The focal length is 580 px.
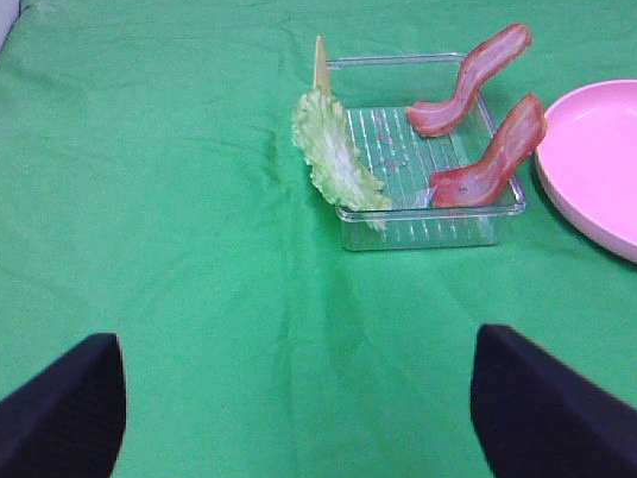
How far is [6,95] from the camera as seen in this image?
1.860 feet

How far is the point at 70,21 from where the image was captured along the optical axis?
0.66 metres

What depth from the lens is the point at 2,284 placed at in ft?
1.40

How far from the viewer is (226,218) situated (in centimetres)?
47.0

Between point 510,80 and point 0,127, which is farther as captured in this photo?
point 510,80

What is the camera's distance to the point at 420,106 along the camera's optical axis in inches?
21.52

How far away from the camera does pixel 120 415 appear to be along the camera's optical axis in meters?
0.12

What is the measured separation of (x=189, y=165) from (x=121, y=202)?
6.7 cm

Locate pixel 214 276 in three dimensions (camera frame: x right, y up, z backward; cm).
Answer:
(-7.7, -2.8, -43.4)

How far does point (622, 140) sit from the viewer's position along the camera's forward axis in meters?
0.53

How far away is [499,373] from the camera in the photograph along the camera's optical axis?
10.9 centimetres

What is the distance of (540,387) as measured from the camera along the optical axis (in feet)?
0.31

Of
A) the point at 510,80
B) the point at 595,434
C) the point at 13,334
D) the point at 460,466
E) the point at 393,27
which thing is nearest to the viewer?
the point at 595,434

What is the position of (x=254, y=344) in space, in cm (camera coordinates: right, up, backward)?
(-4.3, -7.1, -40.0)

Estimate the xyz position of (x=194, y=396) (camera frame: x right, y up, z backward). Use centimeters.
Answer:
(-7.9, -10.0, -37.6)

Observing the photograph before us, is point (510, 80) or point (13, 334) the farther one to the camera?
point (510, 80)

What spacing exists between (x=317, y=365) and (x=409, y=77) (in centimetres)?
29.3

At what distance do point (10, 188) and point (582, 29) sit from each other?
60.6cm

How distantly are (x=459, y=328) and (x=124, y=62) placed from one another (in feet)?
1.43

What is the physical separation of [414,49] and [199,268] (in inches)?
13.80

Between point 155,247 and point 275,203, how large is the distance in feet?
0.34

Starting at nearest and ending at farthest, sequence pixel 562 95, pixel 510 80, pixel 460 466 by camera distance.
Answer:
pixel 460 466 → pixel 562 95 → pixel 510 80
